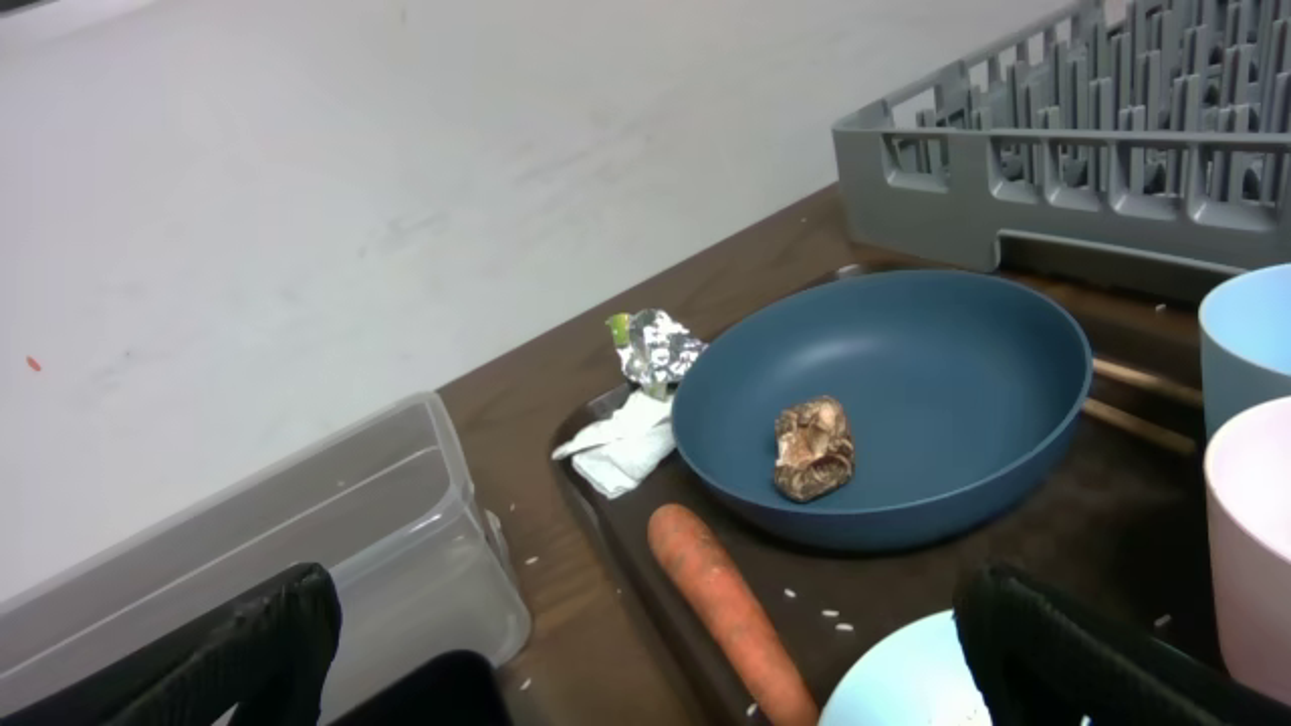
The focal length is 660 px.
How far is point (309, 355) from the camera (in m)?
0.557
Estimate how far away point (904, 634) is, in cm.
20.7
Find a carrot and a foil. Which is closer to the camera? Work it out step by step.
Carrot: pixel (688, 551), depth ≈ 29.5 cm
Foil: pixel (656, 345), depth ≈ 46.7 cm
Compare the depths: 29.5 < 46.7
Answer: carrot
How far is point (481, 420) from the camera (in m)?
0.531
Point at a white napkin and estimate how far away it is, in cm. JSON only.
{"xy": [620, 446], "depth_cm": 40.5}
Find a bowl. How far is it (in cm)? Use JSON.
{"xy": [943, 351], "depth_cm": 38.0}
